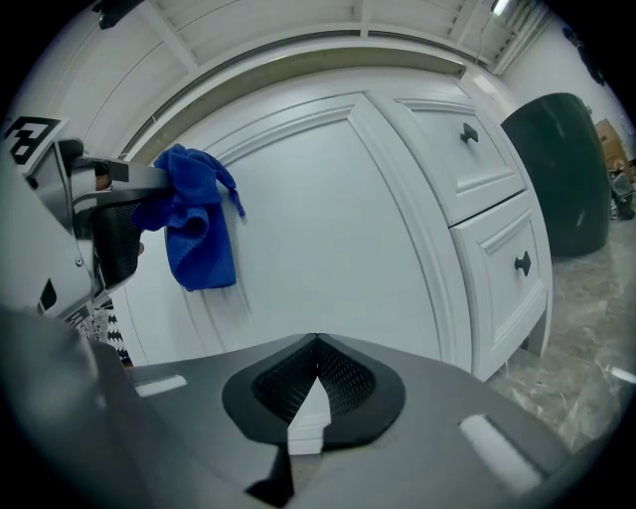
How far does pixel column 351, row 256 lie from the point of view of this shot, in m? 0.144
How far does the camera sit from pixel column 336, row 371, in m? 0.079
how far away is pixel column 300, row 273 from the camera in this shot
(Unit: m) 0.146
please estimate depth for pixel column 284, row 154
(Unit: m) 0.153
From this vantage point, how far off is pixel column 335, row 261, in m? 0.145
Where along the depth axis is pixel column 372, row 289, counting from the camera, in m? 0.141
